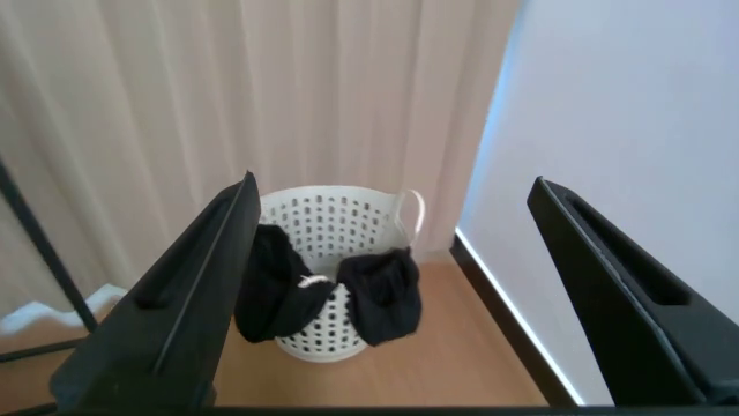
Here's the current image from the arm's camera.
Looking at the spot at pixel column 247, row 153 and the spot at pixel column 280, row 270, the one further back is the spot at pixel column 247, row 153.
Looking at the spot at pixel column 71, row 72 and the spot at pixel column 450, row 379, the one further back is the spot at pixel column 450, row 379.
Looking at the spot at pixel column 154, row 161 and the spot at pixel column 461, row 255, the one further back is the spot at pixel column 461, row 255.
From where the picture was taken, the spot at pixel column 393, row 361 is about 1.01 meters away.
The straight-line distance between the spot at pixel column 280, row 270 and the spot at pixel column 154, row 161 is 0.43 meters.
